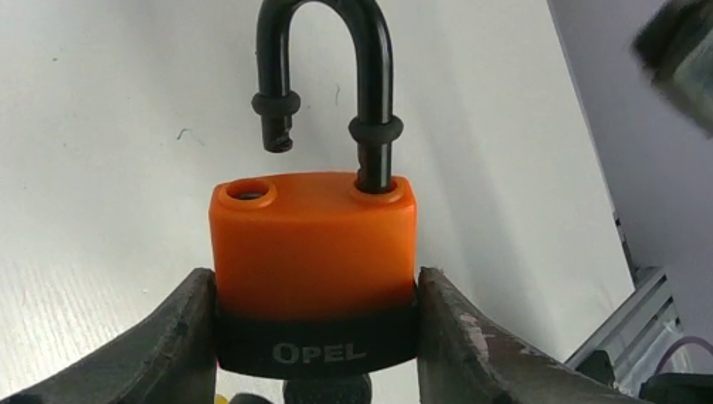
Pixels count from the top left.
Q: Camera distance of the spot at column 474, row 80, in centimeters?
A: 58.7 cm
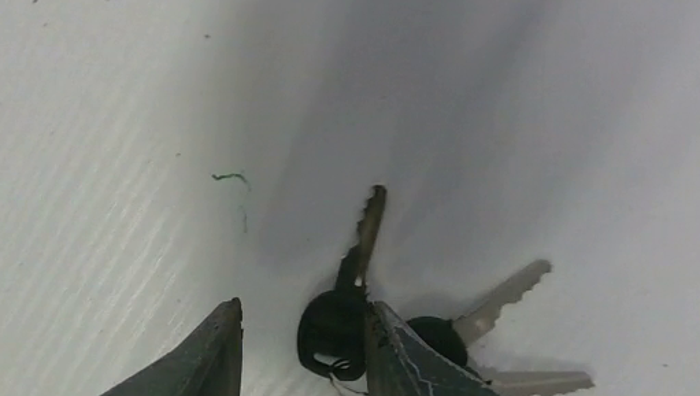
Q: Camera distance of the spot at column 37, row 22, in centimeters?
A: 15.9 cm
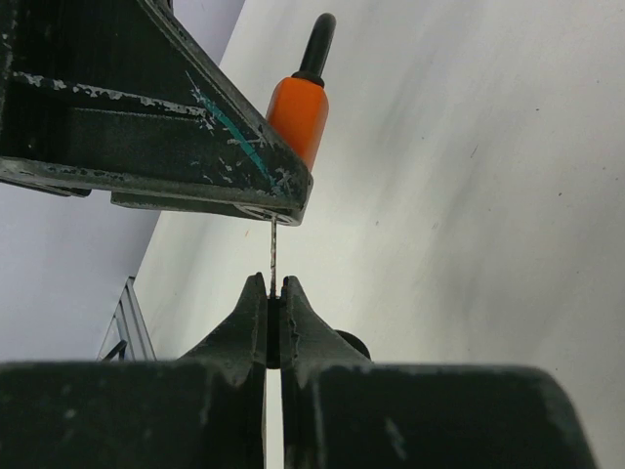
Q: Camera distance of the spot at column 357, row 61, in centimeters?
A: 33.7 cm
